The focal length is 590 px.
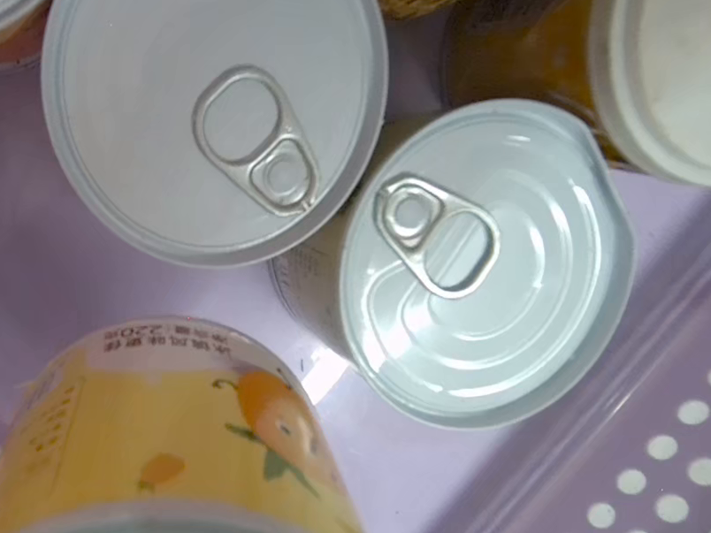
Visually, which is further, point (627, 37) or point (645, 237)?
point (645, 237)

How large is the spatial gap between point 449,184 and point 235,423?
0.271ft

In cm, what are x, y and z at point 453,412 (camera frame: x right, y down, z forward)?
(2.3, 3.5, 16.7)

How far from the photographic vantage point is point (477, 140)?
0.155 metres

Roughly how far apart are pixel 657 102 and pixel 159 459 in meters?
0.129

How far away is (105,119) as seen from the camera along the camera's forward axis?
0.121m

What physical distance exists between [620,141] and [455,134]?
0.037 meters

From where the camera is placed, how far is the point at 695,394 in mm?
250

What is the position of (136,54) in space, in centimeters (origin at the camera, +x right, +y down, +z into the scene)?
(-4.6, -4.3, 12.1)

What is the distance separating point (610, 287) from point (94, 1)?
0.141 m

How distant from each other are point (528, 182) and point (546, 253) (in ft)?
0.058

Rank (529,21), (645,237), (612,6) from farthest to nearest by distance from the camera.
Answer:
(645,237)
(529,21)
(612,6)

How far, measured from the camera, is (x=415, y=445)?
0.783 ft

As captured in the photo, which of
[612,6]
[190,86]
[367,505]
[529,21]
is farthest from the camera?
[367,505]

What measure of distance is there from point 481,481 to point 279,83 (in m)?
0.177

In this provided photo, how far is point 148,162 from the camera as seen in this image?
126 millimetres

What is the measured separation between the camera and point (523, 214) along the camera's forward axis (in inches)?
6.44

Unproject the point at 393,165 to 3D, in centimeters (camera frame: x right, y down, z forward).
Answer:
(0.7, -2.2, 14.9)

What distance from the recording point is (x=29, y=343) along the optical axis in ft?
0.574

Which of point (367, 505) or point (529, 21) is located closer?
point (529, 21)

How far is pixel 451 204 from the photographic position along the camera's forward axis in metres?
0.155

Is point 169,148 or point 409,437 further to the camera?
point 409,437

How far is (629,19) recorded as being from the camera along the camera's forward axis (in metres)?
0.151
